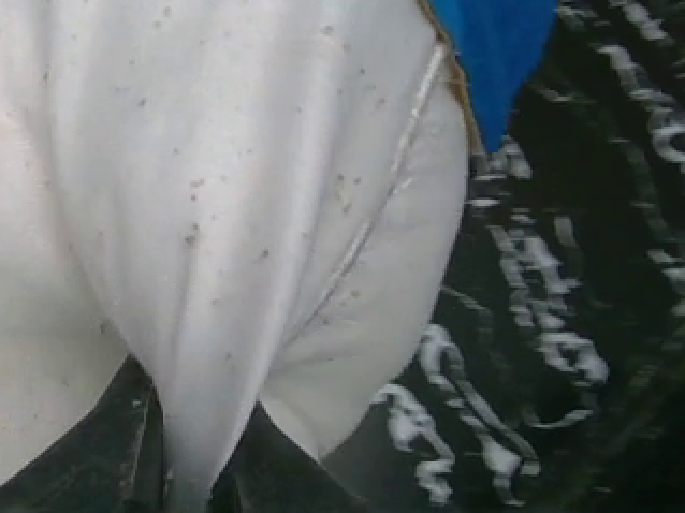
- the spot at pixel (x=439, y=378)/the spot at pixel (x=67, y=119) closer to camera: the spot at pixel (x=67, y=119)
- the spot at pixel (x=50, y=275) depth value: 0.134 m
- front-most of the spot at pixel (x=479, y=325), the spot at pixel (x=312, y=59): the spot at pixel (x=312, y=59)
- the spot at pixel (x=580, y=331) to the spot at pixel (x=439, y=378) dist: 0.097 m
- greater camera distance (the spot at pixel (x=580, y=331), the spot at pixel (x=194, y=198)): the spot at pixel (x=580, y=331)
- 3D dist the spot at pixel (x=312, y=59) to the spot at pixel (x=479, y=325): 0.379 m
